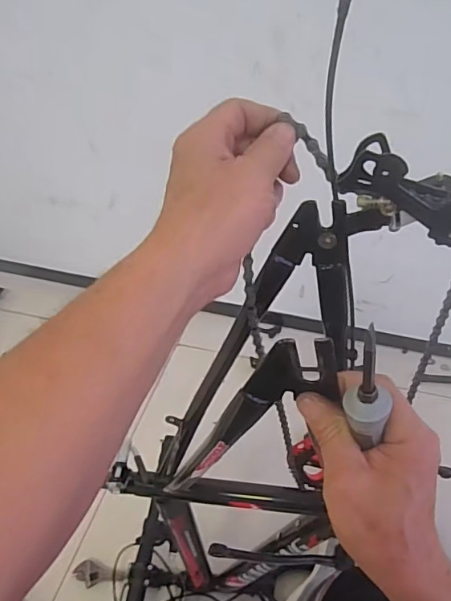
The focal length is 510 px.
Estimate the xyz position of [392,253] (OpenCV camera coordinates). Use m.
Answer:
(0.401, -0.104, 1.146)

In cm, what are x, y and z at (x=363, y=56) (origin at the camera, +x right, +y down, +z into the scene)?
(25.9, -42.5, 91.7)

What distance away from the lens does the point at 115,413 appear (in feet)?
0.943

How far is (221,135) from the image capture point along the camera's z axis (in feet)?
1.141

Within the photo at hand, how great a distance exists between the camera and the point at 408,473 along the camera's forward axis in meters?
0.277

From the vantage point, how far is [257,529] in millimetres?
1070

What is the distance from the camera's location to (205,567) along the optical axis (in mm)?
951

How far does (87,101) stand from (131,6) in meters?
0.272

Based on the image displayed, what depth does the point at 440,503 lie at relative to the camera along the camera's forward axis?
1.013m

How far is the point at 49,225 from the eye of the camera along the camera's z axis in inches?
59.06

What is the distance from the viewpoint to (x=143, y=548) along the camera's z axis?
973mm

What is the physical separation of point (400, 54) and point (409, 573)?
2.960 ft

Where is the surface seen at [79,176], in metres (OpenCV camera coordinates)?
(-0.316, -0.281, 1.355)

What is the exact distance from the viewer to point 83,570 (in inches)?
40.96

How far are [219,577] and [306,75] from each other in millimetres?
944
